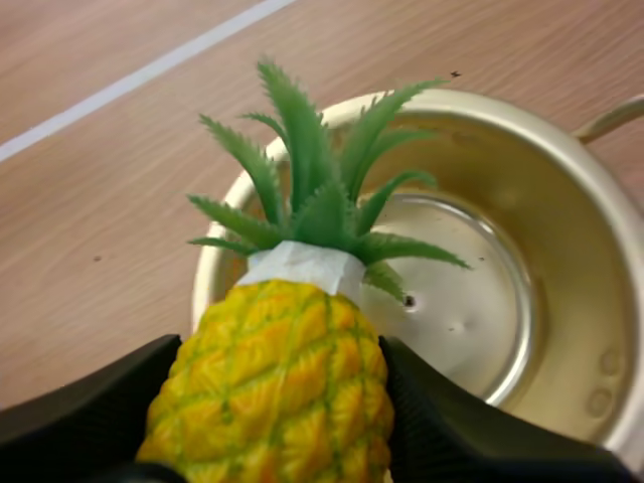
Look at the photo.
Looking through the camera, the point at column 39, row 331 is about 0.24 meters away.
Along the camera's viewing axis, the point at column 538, row 245 is 0.17 meters out.
The distance from the camera to the point at column 602, row 46 comes out to 0.21 meters.
In camera coordinates, the point at column 412, row 127 has a depth of 0.15 meters.
The distance from the camera to the point at column 536, row 38 is 0.22 meters.
The point at column 516, row 246 sits 0.19 meters from the camera.
The camera is separated from the point at column 437, row 354 by 0.19 meters.
